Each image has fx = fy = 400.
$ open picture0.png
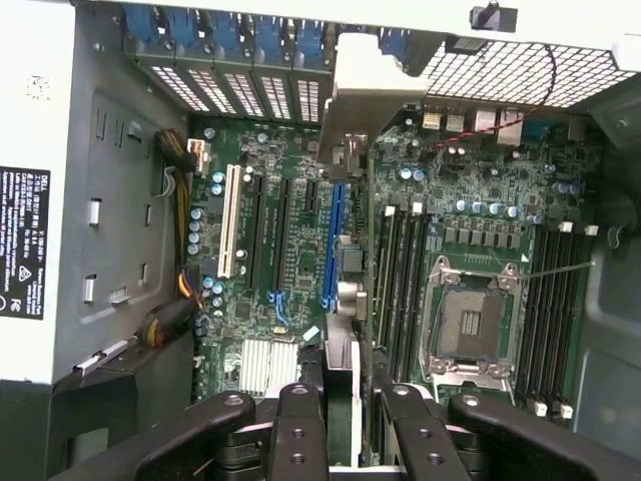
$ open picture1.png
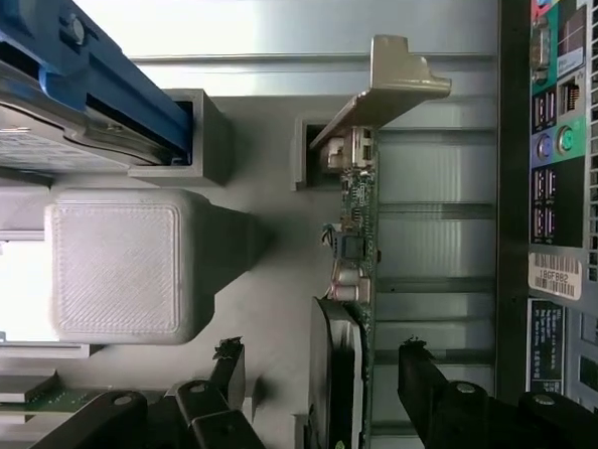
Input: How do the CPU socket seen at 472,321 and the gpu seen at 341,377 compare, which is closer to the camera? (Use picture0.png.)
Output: the gpu
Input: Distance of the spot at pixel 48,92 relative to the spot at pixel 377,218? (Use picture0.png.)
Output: approximately 8.7 in
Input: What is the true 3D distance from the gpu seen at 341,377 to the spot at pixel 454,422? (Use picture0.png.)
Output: approximately 1.4 in
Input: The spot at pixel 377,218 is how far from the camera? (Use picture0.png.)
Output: approximately 12.2 in
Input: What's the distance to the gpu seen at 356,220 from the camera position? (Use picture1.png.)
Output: approximately 5.7 in
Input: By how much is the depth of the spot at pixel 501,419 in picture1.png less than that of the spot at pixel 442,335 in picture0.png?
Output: 8.8 in
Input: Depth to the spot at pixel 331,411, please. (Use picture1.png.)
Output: approximately 5.2 in
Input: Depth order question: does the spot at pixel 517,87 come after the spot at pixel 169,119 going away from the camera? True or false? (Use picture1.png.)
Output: true
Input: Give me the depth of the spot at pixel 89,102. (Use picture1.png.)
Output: approximately 3.9 in
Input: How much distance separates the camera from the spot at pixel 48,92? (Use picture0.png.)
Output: approximately 6.5 in
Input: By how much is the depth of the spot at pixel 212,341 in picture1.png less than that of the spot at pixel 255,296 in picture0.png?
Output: 4.0 in
